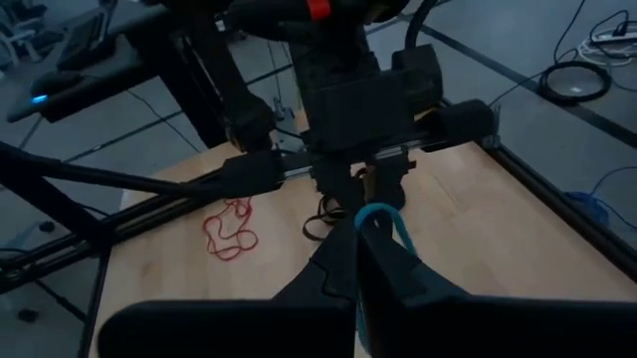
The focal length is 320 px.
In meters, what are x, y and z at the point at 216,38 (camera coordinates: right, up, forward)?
(-0.153, 0.207, 0.469)

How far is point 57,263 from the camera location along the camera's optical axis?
637 mm

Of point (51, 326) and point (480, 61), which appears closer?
point (51, 326)

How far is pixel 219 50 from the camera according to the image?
1.575ft

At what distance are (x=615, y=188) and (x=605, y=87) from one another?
2.166 ft

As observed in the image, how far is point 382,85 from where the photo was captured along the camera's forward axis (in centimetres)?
16.8

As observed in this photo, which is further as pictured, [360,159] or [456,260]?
[456,260]

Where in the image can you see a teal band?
(401, 225)

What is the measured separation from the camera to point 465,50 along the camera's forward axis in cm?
214.4

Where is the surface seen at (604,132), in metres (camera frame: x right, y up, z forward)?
(1.231, 0.206, 1.384)

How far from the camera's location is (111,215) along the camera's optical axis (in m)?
0.668

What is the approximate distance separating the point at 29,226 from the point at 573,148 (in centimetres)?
297.8

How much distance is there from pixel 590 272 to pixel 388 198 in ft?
1.093

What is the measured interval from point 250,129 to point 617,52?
2.132 meters

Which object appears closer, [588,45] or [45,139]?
[588,45]

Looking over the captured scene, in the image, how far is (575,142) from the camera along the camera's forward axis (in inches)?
54.83

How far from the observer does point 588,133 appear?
1403 mm

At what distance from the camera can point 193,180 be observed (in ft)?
2.272
